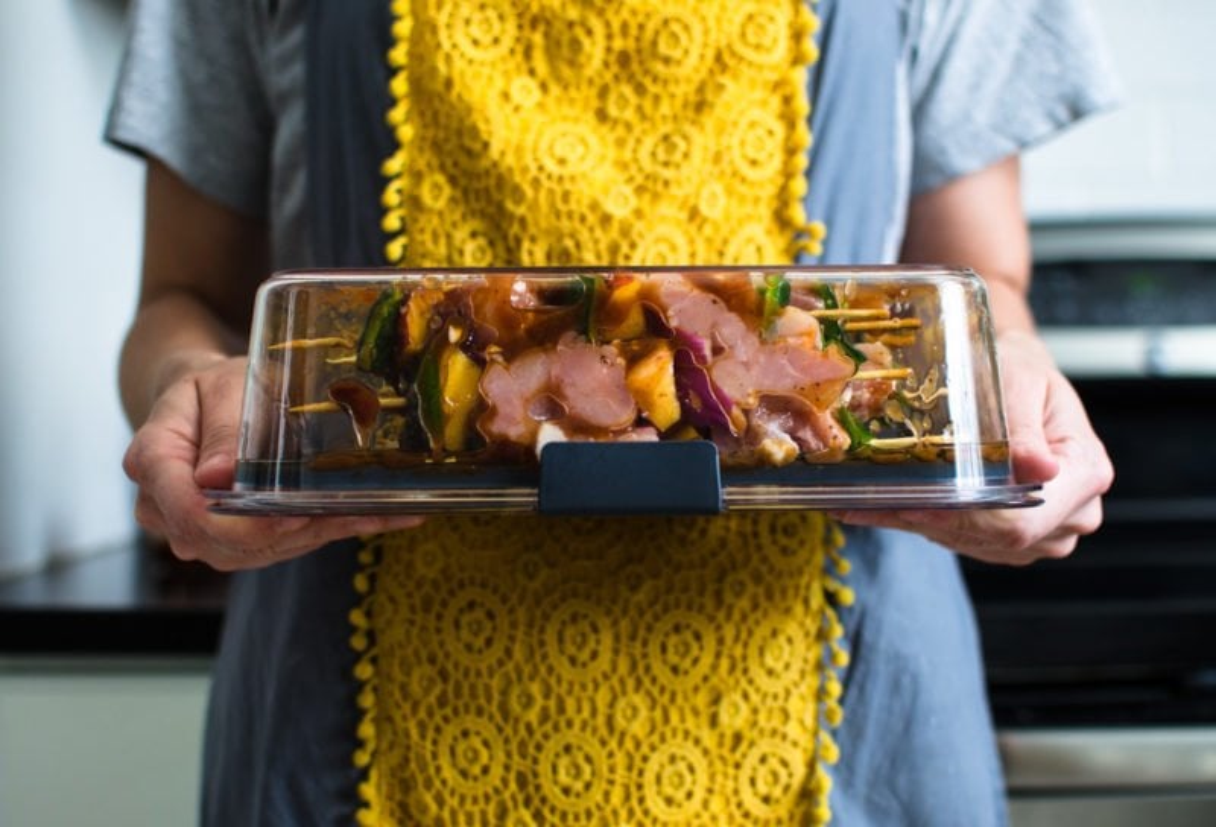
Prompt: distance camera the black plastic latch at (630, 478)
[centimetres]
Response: 77 cm

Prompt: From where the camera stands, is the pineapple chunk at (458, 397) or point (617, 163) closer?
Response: the pineapple chunk at (458, 397)

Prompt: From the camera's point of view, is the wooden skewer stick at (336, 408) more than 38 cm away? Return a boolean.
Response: true

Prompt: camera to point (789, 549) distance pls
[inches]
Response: 39 in

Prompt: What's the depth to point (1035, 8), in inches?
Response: 44 in

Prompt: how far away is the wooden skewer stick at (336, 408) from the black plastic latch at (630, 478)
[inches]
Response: 5 in

